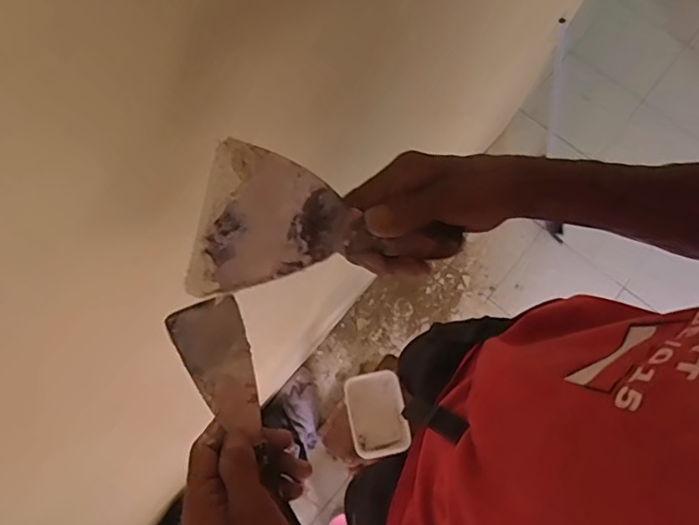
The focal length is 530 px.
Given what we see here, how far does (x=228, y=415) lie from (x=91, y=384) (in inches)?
36.47

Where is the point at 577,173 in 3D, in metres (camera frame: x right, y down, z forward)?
(0.164, -0.064, 0.388)

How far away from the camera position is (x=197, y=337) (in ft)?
1.198

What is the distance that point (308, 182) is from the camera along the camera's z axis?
0.315m

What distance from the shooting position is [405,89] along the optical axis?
7.101 ft

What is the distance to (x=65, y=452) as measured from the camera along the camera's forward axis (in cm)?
107.8

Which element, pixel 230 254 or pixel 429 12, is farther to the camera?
pixel 429 12

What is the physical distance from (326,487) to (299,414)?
0.289 meters

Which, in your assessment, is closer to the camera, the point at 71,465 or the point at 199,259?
the point at 199,259

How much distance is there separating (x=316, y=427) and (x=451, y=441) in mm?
1640

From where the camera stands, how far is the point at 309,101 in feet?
7.484

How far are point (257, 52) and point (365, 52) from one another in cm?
48.8

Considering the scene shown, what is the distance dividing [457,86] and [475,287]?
0.818 m

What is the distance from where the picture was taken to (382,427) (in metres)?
1.362

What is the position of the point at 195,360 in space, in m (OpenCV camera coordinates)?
(-0.108, 0.068, 0.367)

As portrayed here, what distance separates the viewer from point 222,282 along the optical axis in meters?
0.323

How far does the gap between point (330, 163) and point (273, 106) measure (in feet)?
1.273

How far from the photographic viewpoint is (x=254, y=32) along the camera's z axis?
208.0 cm

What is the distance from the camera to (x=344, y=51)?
2115 millimetres

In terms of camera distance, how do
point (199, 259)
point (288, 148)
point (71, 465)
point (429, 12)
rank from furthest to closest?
point (288, 148) → point (429, 12) → point (71, 465) → point (199, 259)

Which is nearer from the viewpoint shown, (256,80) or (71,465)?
(71,465)

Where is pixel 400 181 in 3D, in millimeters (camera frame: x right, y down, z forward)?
(34, -54, 357)

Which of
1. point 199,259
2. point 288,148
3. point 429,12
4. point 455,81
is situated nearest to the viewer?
point 199,259
